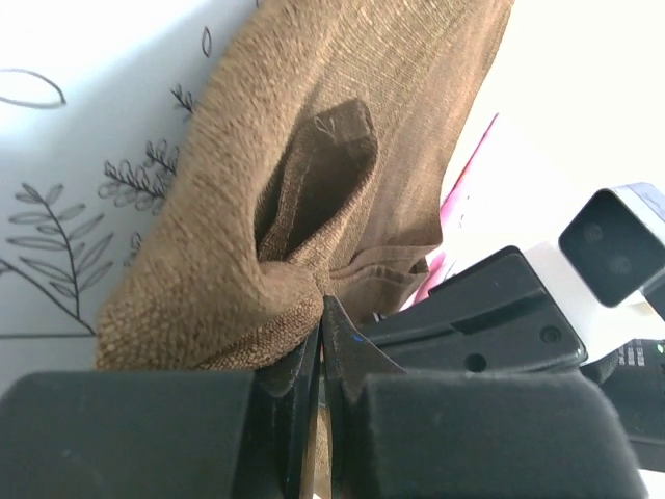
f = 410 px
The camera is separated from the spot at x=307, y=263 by 12.8 centimeters.
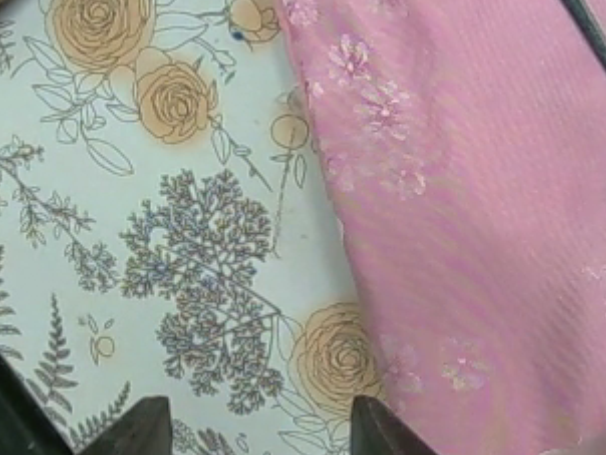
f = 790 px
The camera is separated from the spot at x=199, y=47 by 27.0 centimeters.
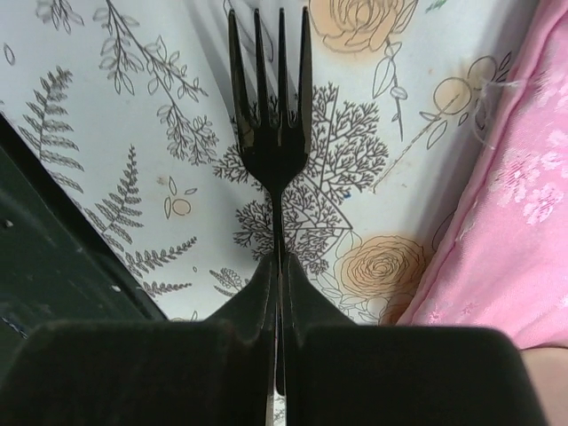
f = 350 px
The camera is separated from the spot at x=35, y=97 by 10.7 centimeters.
